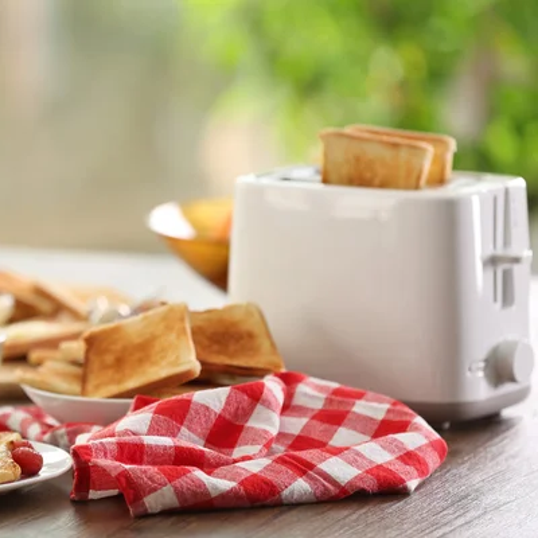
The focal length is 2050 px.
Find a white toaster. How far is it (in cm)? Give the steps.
Location: (393, 285)
Endpoints: (234, 226), (527, 334)
Span in the image = √((527 - 234)² + (334 - 226)²) = 312 px
Actual span ≈ 25.3 cm
Distance = focal length · actual span / span in the image = 2050 · 25.3 / 312 = 166.2 cm
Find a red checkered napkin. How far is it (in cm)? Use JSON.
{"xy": [241, 445], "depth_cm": 151.0}
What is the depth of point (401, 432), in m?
1.549
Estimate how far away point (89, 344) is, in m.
1.660
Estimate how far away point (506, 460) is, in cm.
157.7
